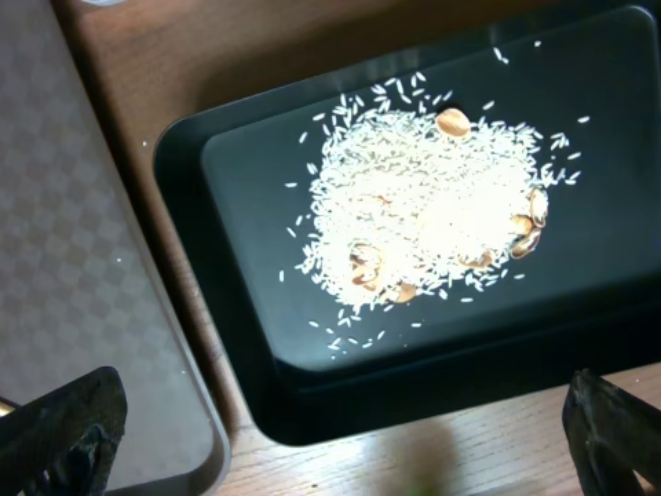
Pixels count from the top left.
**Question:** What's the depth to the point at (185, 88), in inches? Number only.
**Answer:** 9.5

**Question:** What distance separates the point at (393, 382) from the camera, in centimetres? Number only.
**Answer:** 27.1

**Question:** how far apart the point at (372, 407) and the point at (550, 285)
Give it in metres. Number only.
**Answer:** 0.125

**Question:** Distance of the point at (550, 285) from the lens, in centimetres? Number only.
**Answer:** 25.8

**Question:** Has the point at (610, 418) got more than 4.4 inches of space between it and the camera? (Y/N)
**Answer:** N

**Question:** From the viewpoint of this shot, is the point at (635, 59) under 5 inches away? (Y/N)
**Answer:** N

